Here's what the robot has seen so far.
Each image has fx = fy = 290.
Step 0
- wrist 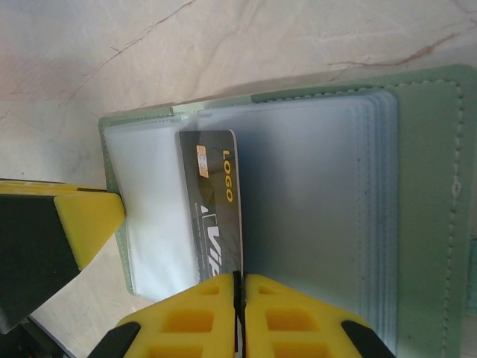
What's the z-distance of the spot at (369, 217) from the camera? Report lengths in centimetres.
about 8.8 cm
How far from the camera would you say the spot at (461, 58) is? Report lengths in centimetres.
about 6.7 cm
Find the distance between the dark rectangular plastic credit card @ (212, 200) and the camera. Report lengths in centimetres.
about 10.8 cm
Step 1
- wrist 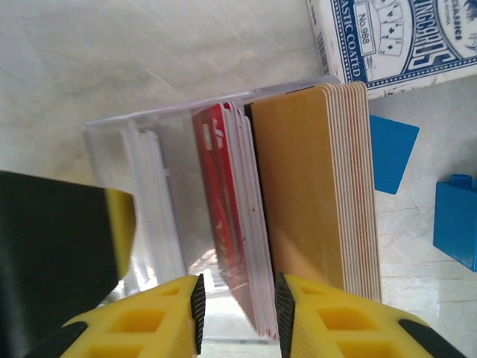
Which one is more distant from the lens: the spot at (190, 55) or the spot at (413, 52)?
the spot at (190, 55)
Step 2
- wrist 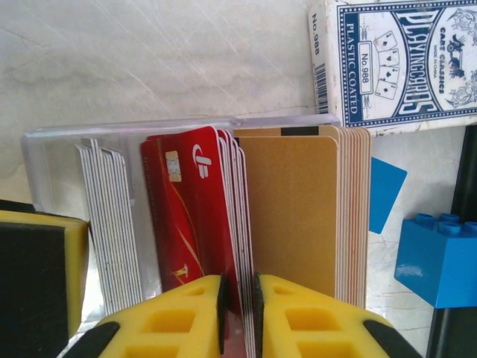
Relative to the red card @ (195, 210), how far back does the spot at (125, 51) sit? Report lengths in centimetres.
about 4.0 cm
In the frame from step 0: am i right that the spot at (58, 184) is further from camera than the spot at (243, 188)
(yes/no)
yes
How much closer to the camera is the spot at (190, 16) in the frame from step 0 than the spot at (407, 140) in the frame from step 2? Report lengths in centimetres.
5.5 cm
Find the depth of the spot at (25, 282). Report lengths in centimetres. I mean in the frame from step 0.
about 11.8 cm
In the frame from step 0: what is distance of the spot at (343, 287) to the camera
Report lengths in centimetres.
about 9.8 cm
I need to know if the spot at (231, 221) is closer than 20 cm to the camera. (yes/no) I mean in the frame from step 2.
yes
